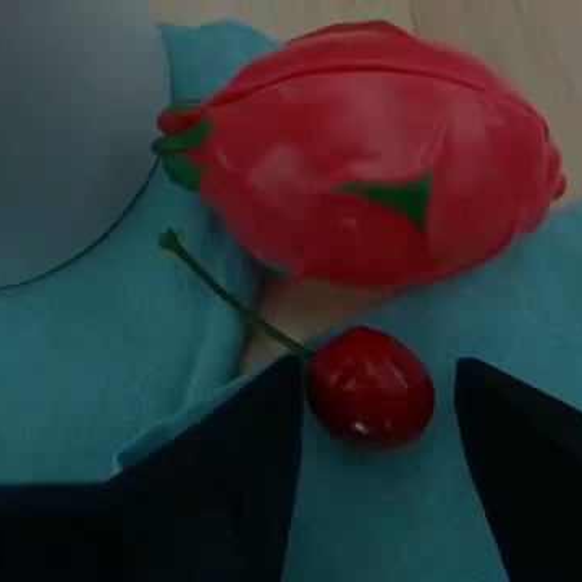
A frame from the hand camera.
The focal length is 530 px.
### Quick check: width of the larger red fruit?
A) 10.6 centimeters
B) 2.5 centimeters
C) 1.2 centimeters
D) 5.1 centimeters
D)

### In the actual world, the tiny red cherry at (x=371, y=385) is how far from the larger red fruit at (x=371, y=154)?
A) 4.0 centimeters
B) 1.9 centimeters
A)

### I want to know how far the larger red fruit is from the camera.
A) 8.0 centimeters
B) 4.3 centimeters
C) 2.3 centimeters
A)

### Give me the depth of the tiny red cherry.
A) 16.1 centimeters
B) 9.4 centimeters
B)

